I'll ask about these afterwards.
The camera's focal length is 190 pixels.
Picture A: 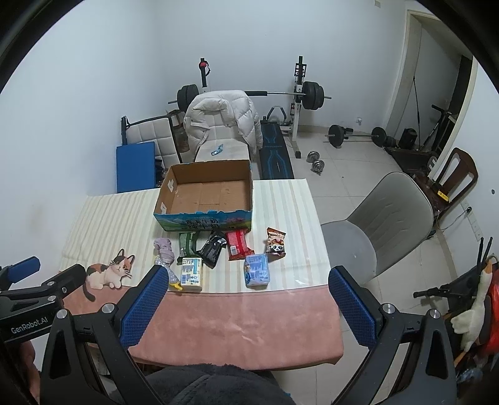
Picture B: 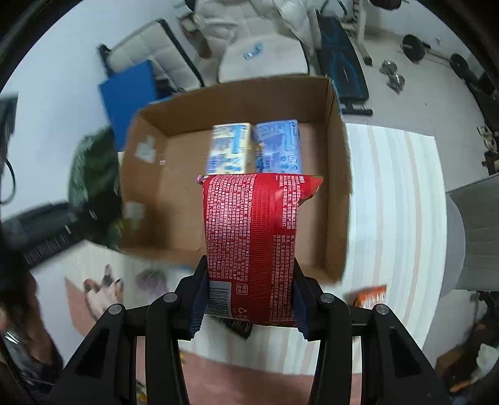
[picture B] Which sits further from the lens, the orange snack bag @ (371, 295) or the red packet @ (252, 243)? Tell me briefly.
The orange snack bag sits farther back.
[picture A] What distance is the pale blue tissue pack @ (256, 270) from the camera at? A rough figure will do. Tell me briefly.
2 ft.
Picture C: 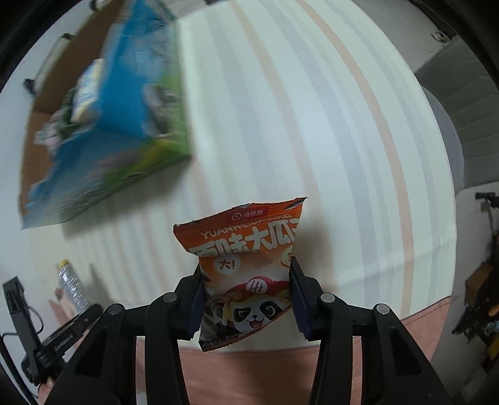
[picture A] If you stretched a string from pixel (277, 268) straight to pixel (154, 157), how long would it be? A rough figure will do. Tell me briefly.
About 4 ft apart.
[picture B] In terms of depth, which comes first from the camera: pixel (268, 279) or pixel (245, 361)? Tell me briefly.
Pixel (268, 279) is in front.
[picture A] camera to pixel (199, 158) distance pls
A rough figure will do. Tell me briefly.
It's roughly 5 ft from the lens.
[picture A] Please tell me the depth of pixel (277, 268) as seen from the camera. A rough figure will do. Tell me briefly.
Roughly 2 ft from the viewpoint.
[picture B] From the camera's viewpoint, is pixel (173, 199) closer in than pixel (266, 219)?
No.
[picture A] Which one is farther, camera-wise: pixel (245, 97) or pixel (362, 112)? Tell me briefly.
Pixel (362, 112) is further.
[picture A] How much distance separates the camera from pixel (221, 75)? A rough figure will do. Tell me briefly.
About 6 ft.
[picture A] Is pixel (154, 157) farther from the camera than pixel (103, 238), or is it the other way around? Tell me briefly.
I think pixel (154, 157).
